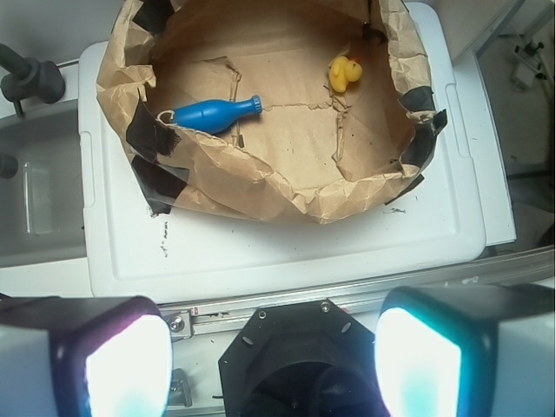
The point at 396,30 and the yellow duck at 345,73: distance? 3.3 inches
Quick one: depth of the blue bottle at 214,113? 11.0 inches
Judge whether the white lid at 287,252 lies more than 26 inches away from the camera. No
